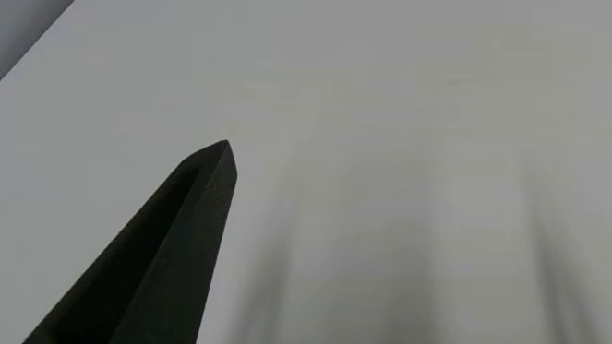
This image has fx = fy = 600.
Q1. Hey, which is nearer the camera, the surface at 295,320 or the surface at 285,172? Answer in a sentence.
A1. Of the surface at 295,320 and the surface at 285,172, nearest the camera position is the surface at 295,320.

Q2. Hey, which is nearer the camera, the surface at 396,306 or the surface at 312,109? Answer in a sentence.
A2. Of the surface at 396,306 and the surface at 312,109, nearest the camera position is the surface at 396,306.

Q3. Hey, which is nearer the camera, the surface at 305,289 or the surface at 101,128? Answer in a sentence.
A3. Of the surface at 305,289 and the surface at 101,128, nearest the camera position is the surface at 305,289.

Q4. Distance, the surface at 295,320 to the surface at 35,294? Round it. Answer in a sentence.
A4. Measured point to point, the surface at 295,320 and the surface at 35,294 are 11 centimetres apart.

Q5. Say how far the surface at 285,172 is from the surface at 101,128. Round it. Answer in a sentence.
A5. The surface at 101,128 lies at a distance from the surface at 285,172 of about 12 centimetres.

Q6. Say how far the surface at 305,289 is from the surface at 396,306. Round it. Answer in a sentence.
A6. The surface at 305,289 and the surface at 396,306 are 4 centimetres apart.

Q7. Could you estimate how far the surface at 35,294 is from the camera? Round it. Answer in a sentence.
A7. The surface at 35,294 is at a depth of 26 centimetres.

